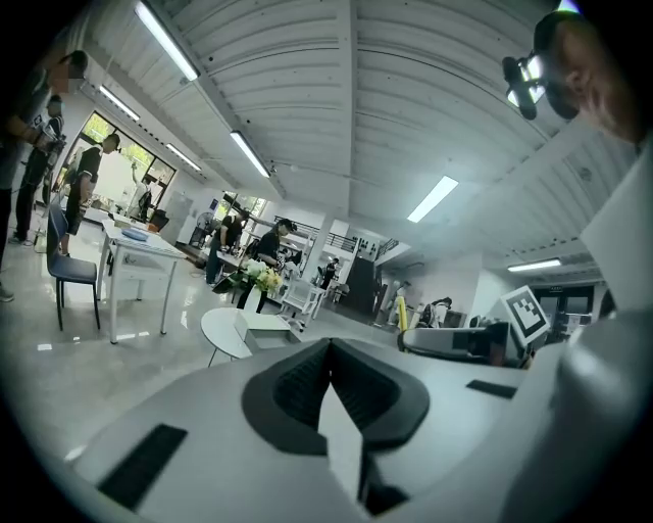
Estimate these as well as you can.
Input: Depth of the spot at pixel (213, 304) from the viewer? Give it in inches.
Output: Its depth is about 83.2 in.
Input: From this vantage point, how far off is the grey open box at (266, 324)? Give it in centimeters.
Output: The depth is 70.7 cm.
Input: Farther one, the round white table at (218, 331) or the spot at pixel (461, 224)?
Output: The spot at pixel (461, 224), by depth.
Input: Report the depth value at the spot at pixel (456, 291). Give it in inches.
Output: The camera is 121.2 in from the spot at pixel (456, 291).
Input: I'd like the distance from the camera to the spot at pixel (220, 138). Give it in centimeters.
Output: 229.5 cm, roughly.
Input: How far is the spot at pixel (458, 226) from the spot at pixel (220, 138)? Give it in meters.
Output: Somewhere around 5.240 m.
